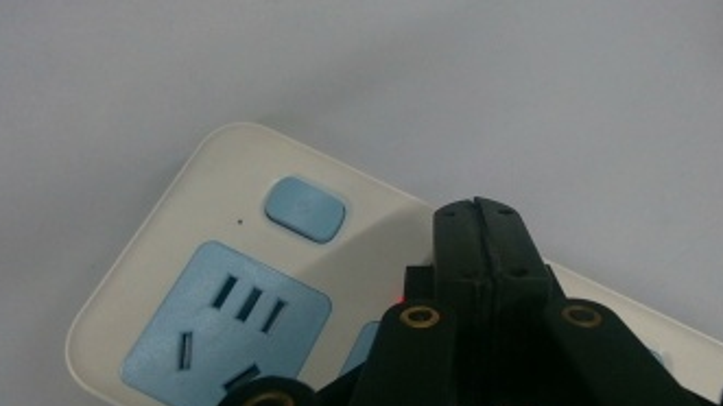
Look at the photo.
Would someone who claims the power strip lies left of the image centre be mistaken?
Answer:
No
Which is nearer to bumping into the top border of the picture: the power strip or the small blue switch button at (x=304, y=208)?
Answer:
The small blue switch button
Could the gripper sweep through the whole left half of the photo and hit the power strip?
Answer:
Yes
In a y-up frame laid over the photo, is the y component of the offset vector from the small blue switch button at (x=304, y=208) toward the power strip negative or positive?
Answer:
Negative
